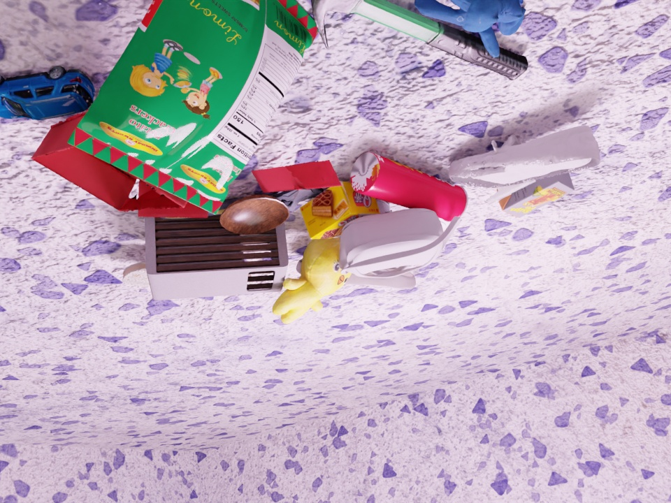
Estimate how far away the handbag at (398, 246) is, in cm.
113.8
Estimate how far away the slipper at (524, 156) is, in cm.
104.6
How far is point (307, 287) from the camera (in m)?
1.151
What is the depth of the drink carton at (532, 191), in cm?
119.2
